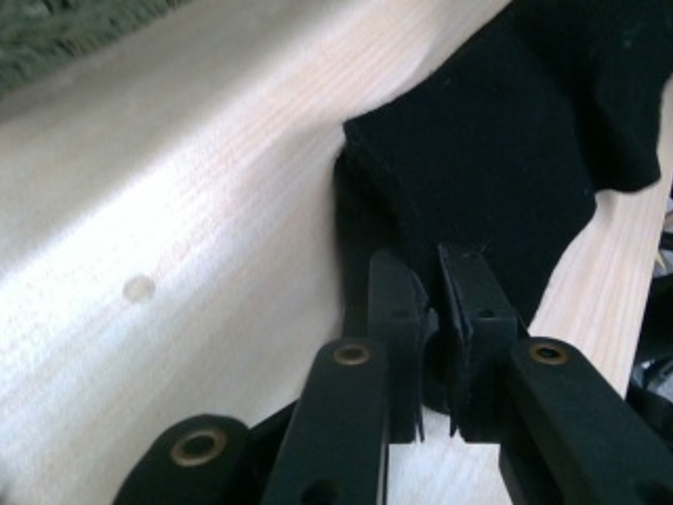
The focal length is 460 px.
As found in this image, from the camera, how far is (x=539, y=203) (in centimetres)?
16.2

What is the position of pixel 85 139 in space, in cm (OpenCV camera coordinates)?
(-5.7, -2.6, 11.0)

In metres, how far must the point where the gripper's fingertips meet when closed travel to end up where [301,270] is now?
0.032

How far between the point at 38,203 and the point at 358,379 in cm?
8.1

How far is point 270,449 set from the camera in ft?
0.209

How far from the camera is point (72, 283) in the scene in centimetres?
10.0

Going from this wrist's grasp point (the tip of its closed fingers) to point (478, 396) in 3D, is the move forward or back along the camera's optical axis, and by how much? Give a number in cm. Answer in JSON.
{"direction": "back", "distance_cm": 3.6}

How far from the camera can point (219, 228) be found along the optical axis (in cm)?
11.7

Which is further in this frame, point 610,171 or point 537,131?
point 610,171

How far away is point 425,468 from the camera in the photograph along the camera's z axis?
121 mm

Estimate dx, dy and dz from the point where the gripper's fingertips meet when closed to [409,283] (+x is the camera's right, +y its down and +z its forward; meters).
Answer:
(-0.006, -0.001, -0.021)

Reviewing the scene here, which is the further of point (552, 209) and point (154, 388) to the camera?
point (552, 209)

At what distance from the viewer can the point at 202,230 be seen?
0.378ft

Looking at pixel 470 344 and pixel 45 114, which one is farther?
pixel 45 114

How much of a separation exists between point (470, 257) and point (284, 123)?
7.0 centimetres

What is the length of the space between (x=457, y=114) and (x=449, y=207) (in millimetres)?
45

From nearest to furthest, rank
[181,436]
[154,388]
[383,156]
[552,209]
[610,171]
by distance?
1. [181,436]
2. [154,388]
3. [383,156]
4. [552,209]
5. [610,171]

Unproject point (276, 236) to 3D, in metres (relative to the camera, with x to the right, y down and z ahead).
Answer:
(-0.015, -0.004, 0.123)

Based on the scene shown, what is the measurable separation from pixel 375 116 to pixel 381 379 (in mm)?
96

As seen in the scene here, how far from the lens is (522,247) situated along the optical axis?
154 mm

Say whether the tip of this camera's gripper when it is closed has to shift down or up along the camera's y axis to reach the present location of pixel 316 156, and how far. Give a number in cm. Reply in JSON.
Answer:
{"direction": "up", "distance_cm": 3.6}

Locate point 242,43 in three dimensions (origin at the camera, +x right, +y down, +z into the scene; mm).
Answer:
(-27, -61, 136)

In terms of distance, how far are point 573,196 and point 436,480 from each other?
11.9 centimetres

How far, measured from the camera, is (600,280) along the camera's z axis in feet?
0.581

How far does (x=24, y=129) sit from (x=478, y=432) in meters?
0.112

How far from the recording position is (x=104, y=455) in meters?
0.094

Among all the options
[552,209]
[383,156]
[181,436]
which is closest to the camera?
[181,436]
